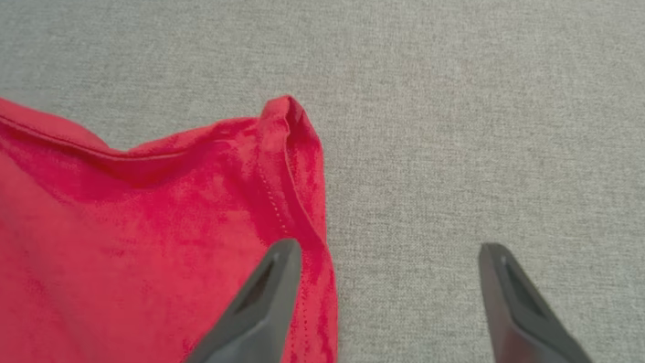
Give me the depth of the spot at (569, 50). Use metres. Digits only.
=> 0.249
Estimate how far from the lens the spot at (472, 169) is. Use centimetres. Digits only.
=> 20.2
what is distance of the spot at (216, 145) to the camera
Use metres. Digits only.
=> 0.194
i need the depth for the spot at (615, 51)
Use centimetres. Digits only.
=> 24.9
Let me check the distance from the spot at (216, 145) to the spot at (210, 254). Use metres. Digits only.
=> 0.046
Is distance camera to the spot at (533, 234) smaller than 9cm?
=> Nope
